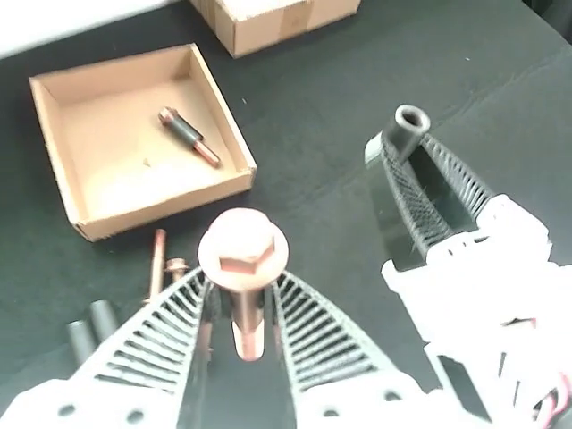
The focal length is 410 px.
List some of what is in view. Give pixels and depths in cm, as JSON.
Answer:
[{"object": "copper bolt", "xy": [242, 252], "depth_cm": 9.9}, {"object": "cardboard box", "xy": [54, 134], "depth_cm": 36.8}, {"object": "loose bolt", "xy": [157, 268], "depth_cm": 35.7}]

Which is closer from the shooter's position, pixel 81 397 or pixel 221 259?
pixel 81 397

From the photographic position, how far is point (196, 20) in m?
0.498

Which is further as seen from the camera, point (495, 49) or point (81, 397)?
point (495, 49)

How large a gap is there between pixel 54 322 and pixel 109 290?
48 mm

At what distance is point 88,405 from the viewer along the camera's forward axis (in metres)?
0.070

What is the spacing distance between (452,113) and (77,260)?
439 mm

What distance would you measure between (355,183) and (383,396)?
36.2 cm

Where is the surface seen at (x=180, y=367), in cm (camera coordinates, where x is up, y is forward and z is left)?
(-3.3, 8.5, 2.0)

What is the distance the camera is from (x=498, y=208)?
0.203 metres

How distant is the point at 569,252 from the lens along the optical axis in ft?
1.416

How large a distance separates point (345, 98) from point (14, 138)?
351 millimetres

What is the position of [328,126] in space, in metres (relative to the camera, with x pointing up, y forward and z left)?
(0.094, 0.455, -0.058)

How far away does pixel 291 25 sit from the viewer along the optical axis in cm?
49.7

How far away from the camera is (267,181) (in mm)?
413

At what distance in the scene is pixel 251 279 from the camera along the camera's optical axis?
0.104 metres

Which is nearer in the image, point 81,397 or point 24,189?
point 81,397

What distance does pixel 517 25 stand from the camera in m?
0.585
